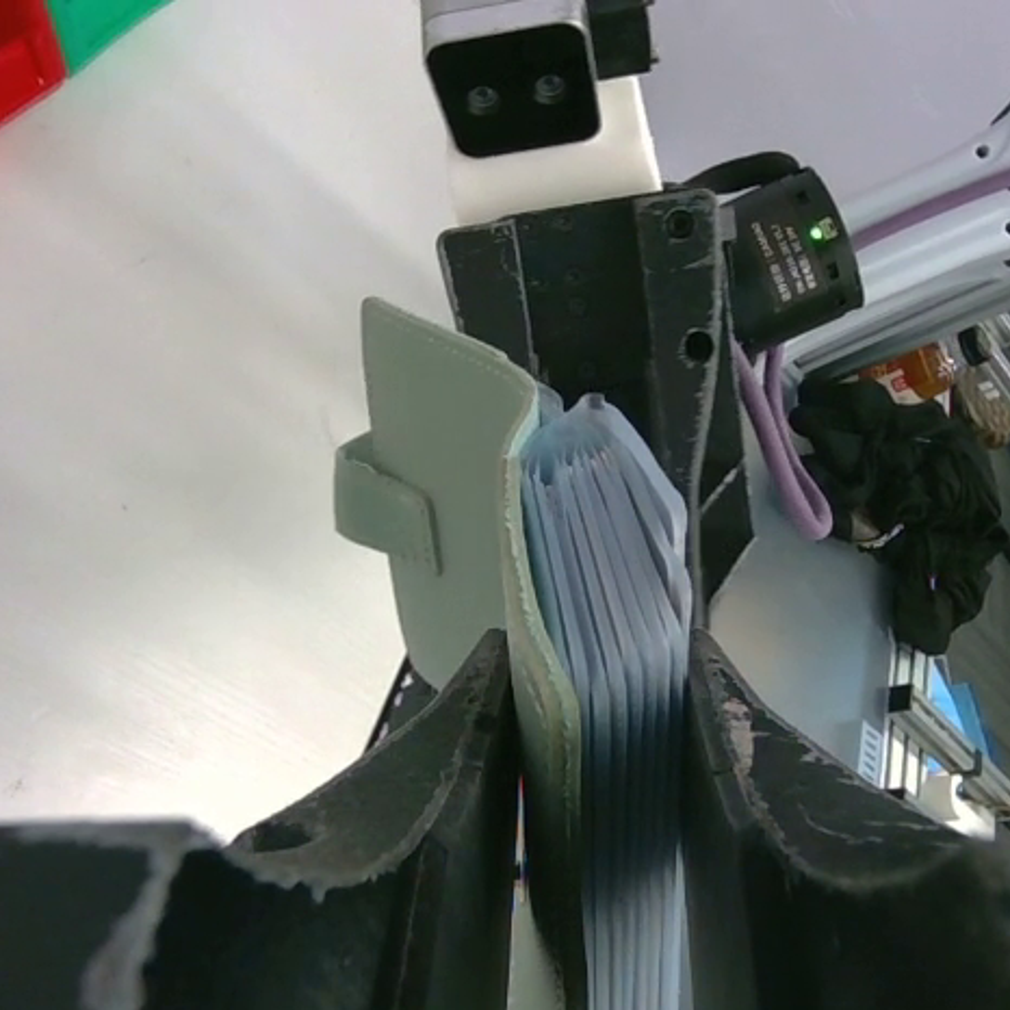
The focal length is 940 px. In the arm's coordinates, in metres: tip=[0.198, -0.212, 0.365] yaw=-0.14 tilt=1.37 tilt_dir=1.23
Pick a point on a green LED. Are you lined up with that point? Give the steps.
Green LED: at (813, 232)
Spot straight below the gripper: (14, 815)
Error right in the picture ≈ 0.133 m
Error up in the picture ≈ 0.179 m
Picture right, in the arm's axes = (cos(yaw), sin(yaw)) = (cos(-0.14), sin(-0.14)) = (0.990, -0.140)
Picture up, in the arm's axes = (-sin(yaw), cos(yaw)) = (0.140, 0.990)
Move = error right × picture right + error up × picture up = 0.133 × (0.990, -0.140) + 0.179 × (0.140, 0.990) = (0.157, 0.159) m
Goal = tip + move = (0.198, -0.212) + (0.157, 0.159) = (0.355, -0.053) m
Distance to move = √(0.157² + 0.159²) = 0.223 m
Lined up (within 0.02 m)? 0.223 ≥ 0.02, so no
